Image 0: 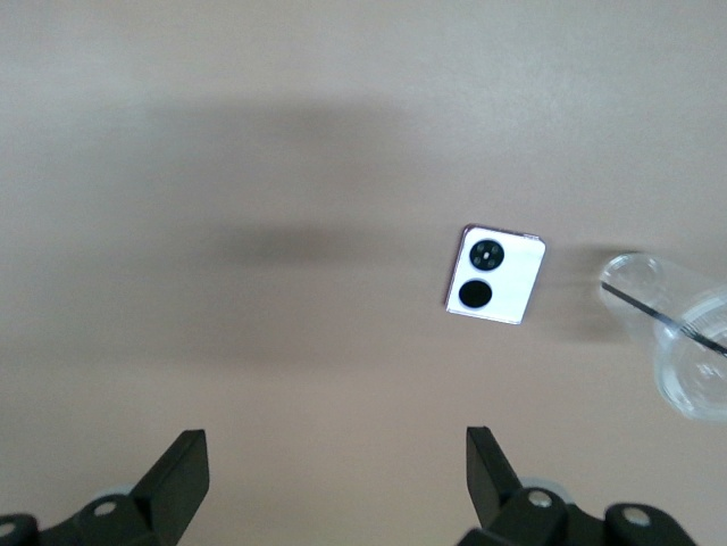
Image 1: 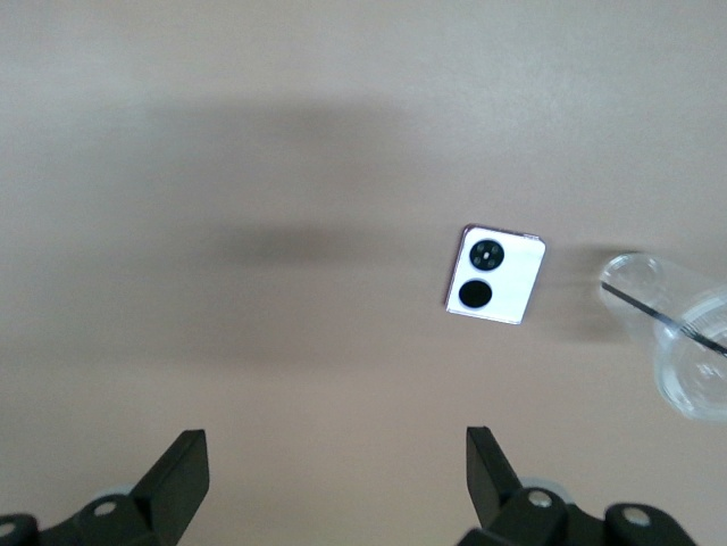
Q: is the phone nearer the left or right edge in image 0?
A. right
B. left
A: A
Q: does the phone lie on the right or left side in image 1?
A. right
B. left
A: A
